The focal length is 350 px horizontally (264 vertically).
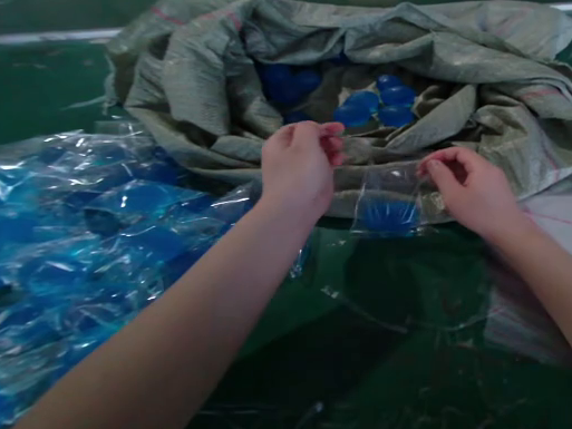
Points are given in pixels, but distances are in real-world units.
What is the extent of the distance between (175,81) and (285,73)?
0.200m

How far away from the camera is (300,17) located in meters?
0.577

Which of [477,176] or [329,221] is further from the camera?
[329,221]

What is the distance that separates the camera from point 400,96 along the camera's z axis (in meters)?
0.526

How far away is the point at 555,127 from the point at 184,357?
482 mm

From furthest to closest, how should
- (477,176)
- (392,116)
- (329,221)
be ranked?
(392,116) > (329,221) > (477,176)

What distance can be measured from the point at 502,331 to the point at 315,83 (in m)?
0.569

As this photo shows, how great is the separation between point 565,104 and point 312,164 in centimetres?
32.4

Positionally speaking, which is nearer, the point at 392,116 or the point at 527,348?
the point at 527,348

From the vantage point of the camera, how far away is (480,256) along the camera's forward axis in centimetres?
33.9

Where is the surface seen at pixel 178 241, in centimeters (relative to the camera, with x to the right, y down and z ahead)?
(-9.4, 3.0, 40.9)

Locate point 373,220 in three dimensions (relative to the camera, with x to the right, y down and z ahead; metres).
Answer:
(0.091, 0.011, 0.384)

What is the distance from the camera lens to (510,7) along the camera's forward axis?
1.705ft

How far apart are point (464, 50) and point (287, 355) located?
52.6cm

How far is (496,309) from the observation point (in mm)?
305

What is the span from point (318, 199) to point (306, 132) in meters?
0.078

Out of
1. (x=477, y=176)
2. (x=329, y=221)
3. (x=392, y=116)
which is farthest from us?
(x=392, y=116)

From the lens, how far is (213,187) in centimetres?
51.2

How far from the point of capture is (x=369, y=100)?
52.8cm

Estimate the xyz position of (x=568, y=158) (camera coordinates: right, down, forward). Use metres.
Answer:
(0.337, -0.085, 0.337)

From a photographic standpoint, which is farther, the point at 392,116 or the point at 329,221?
the point at 392,116

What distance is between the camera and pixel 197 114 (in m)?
0.492

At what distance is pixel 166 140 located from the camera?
0.499 meters
